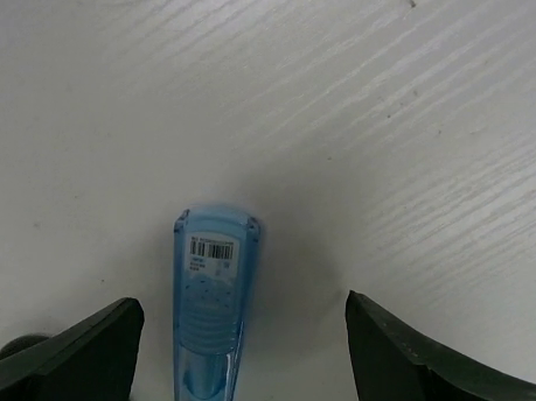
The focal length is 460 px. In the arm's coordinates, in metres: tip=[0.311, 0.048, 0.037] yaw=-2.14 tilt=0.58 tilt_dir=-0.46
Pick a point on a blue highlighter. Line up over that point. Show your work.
Blue highlighter: at (216, 237)
Spot straight below the gripper: (243, 304)
Gap right in the picture ≈ -0.007 m
Gap up in the picture ≈ 0.023 m
Picture right, in the arm's axes = (cos(yaw), sin(yaw)) = (cos(-2.14), sin(-2.14)) = (-0.539, -0.842)
Picture up, in the arm's axes = (-sin(yaw), cos(yaw)) = (0.842, -0.539)
Move = gap right * picture right + gap up * picture up = -0.007 * (-0.539, -0.842) + 0.023 * (0.842, -0.539) = (0.023, -0.007) m
Goal = tip + move = (0.311, 0.048) + (0.023, -0.007) = (0.334, 0.041) m
Length of the move = sqrt(0.023^2 + (-0.007)^2) = 0.024 m
Lined up before the move (within 0.02 m)? 0.024 >= 0.02, so no
